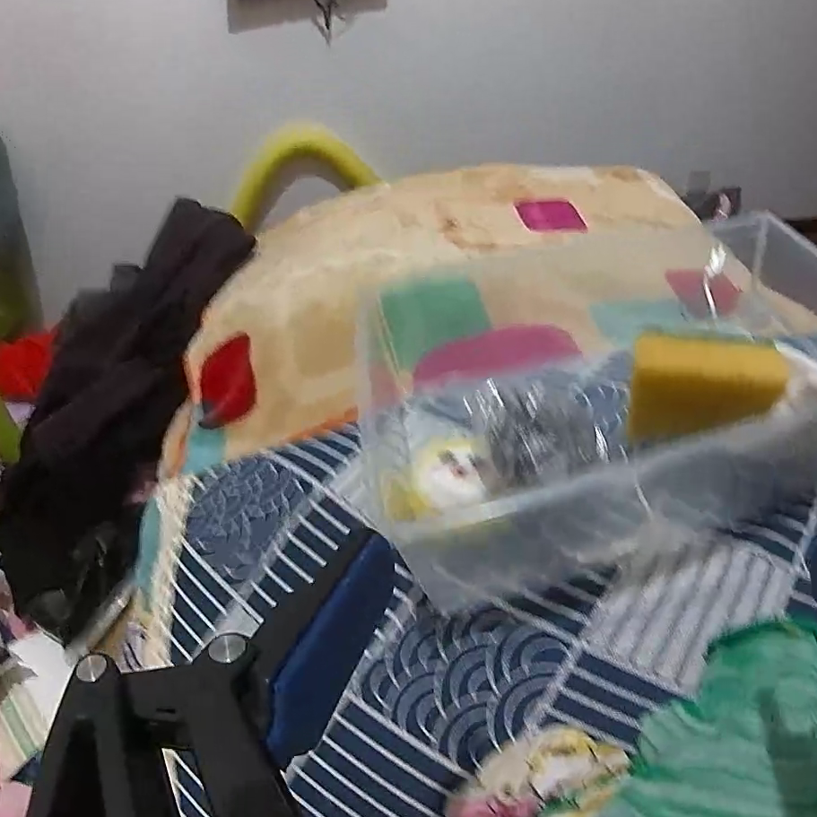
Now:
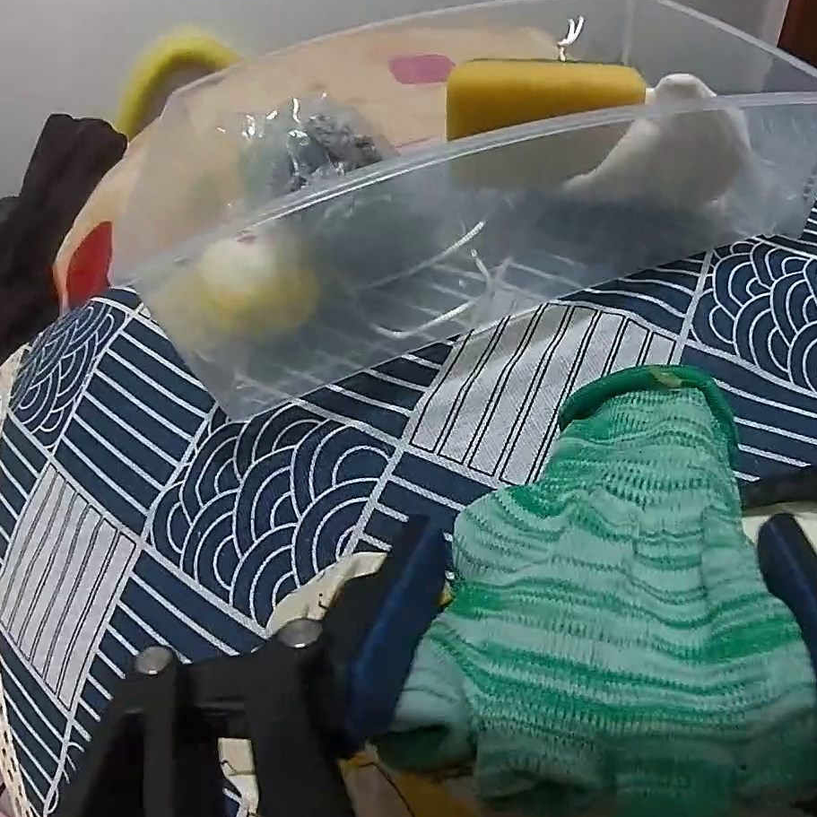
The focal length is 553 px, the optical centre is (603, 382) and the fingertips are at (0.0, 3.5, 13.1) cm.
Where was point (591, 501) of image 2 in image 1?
[738, 715]
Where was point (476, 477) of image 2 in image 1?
[638, 673]
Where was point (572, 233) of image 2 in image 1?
[717, 478]
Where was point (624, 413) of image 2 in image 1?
[760, 651]
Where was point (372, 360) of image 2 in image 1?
[555, 573]
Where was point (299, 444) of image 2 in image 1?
[495, 636]
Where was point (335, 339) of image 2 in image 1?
[527, 554]
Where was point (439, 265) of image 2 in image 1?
[611, 494]
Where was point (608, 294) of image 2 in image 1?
[742, 529]
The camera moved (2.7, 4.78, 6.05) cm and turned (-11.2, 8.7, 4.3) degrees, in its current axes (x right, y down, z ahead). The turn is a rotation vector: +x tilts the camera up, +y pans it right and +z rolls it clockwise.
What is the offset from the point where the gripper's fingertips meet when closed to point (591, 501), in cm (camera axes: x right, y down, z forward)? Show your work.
Same point in image 1: (738, 715)
Lens distortion: too large to triangulate
Depth ≈ 11.1 cm
Right of the camera = (x − centre x) × depth / focal length = (591 − 603) × 11.1 / 553 = -0.2 cm
Down from the camera = (y − centre y) × depth / focal length = (501 − 382) × 11.1 / 553 = 2.4 cm
Offset = (right, down, depth) − fingertips = (-0.2, 2.4, 11.1) − (0.0, 3.5, 13.1) = (-0.2, -1.1, -2.0) cm
Is that point where the fingertips would close? maybe
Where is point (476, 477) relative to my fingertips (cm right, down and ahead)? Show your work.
Same point in image 1: (638, 673)
Lens distortion: too large to triangulate
Depth ≈ 16.2 cm
Right of the camera = (x − centre x) × depth / focal length = (476 − 603) × 16.2 / 553 = -3.7 cm
Down from the camera = (y − centre y) × depth / focal length = (477 − 382) × 16.2 / 553 = 2.8 cm
Offset = (right, down, depth) − fingertips = (-3.7, 2.8, 16.2) − (0.0, 3.5, 13.1) = (-3.7, -0.7, 3.1) cm
Is that point where the fingertips would close? no
